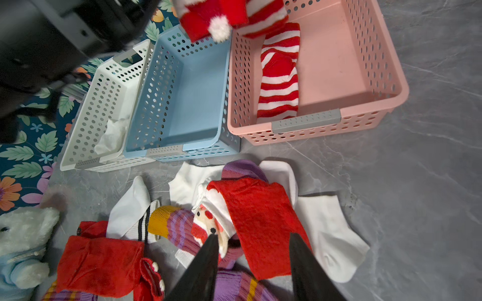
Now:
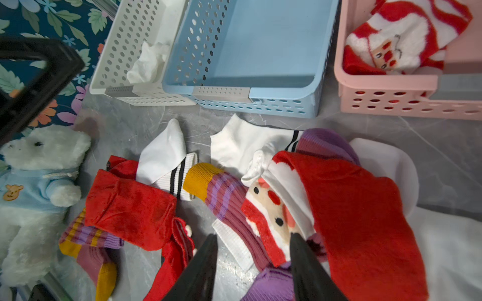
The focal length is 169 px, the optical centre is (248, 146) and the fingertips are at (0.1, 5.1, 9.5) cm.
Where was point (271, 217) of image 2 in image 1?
[208, 229]
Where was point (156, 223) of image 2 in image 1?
[125, 269]
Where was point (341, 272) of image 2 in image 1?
[250, 251]
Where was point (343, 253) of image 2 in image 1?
[250, 237]
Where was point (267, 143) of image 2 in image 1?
[207, 178]
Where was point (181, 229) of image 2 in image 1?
[149, 268]
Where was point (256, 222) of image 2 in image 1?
[201, 237]
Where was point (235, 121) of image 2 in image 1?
[186, 167]
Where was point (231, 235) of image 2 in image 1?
[190, 258]
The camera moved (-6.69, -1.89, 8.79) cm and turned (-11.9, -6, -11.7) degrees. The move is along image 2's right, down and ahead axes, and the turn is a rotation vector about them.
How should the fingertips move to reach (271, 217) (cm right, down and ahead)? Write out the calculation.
In image 1: (208, 229)
Lens distortion: small
Corrected for the turn = (208, 229) rotated by (11.9, 6, 11.7) degrees = (217, 181)
Parallax in x = 217 - 271 = -54 px
Pixels from centre = 217 - 248 = -31 px
Depth = (focal length * move right - pixels from centre * move ahead) / parallax = (169 * (-6.69) - (-31) * 8.79) / (-54) = (-1130.61 - (-272.49)) / (-54) = -858.12 / (-54) = 15.9 cm
Right of the camera ≈ 2.1 cm
Down from the camera ≈ 6.2 cm
Offset = (right, down, depth) - fingertips = (2.1, 6.2, 15.9) - (0.1, 5.1, 9.5) = (2.0, 1.1, 6.4) cm
If I closed now, would that point be between the fingertips? no
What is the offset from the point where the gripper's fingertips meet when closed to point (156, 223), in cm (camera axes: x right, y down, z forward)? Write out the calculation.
In image 1: (125, 269)
Lens distortion: small, but non-square pixels can throw off triangulation
Depth ≈ 24.6 cm
Right of the camera ≈ -13.5 cm
Down from the camera ≈ 10.6 cm
Offset = (right, down, depth) - fingertips = (-13.5, 10.6, 24.6) - (0.1, 5.1, 9.5) = (-13.6, 5.5, 15.1) cm
If I closed now, would that point be between the fingertips? no
